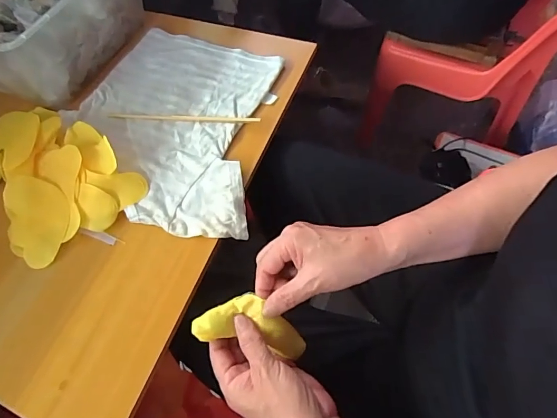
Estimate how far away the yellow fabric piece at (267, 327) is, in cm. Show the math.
Opposite edges: (191, 322), (305, 347)
Actual span ≈ 11.1 cm
Span in pixels = √((305 - 191)² + (347 - 322)²) = 117 px
Focal length ≈ 390 px
Distance from the camera = focal length · actual span / span in pixels = 390 · 11.1 / 117 = 37.0 cm
